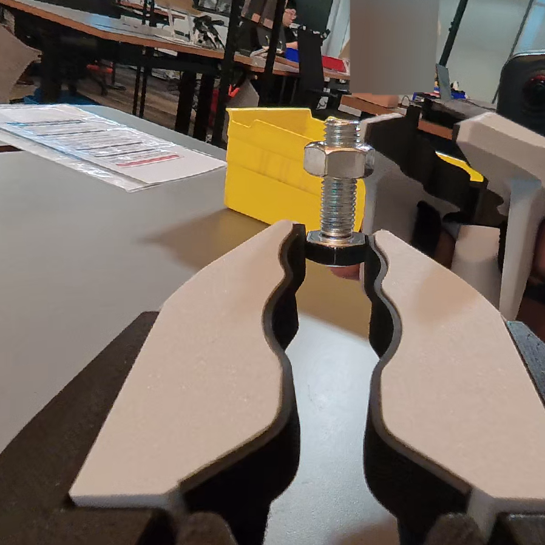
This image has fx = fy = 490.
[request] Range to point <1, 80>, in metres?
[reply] 2.577 metres
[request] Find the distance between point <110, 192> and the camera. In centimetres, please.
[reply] 52.0 centimetres
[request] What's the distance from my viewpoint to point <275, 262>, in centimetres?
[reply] 11.2 centimetres
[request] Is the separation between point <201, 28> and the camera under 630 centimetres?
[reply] yes
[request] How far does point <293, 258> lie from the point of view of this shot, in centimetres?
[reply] 12.2 centimetres
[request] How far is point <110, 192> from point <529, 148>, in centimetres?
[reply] 45.7 centimetres
